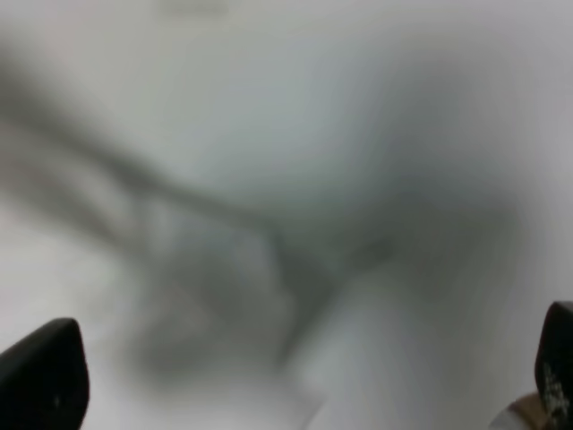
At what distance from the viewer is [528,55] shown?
0.923 feet

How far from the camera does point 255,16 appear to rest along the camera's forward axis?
0.237 m

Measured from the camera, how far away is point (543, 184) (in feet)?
0.934

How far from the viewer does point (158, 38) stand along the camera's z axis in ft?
0.743

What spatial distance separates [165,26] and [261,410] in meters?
0.171

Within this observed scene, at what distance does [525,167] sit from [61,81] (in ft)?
0.730

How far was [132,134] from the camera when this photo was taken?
22.8 cm

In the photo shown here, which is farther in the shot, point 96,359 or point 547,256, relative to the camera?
point 547,256

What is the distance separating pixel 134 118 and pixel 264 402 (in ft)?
0.448

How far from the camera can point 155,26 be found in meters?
0.226

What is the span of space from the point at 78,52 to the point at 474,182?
19.0 centimetres

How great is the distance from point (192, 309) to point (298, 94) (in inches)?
4.15

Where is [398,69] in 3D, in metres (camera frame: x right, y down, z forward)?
(0.053, -0.067, 0.257)

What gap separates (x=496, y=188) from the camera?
276mm

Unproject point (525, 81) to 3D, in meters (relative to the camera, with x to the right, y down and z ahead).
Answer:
(0.122, -0.067, 0.281)

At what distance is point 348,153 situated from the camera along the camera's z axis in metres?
0.249

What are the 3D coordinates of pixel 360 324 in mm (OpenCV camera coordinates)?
(35, 54, 261)

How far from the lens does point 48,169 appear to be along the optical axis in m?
0.220
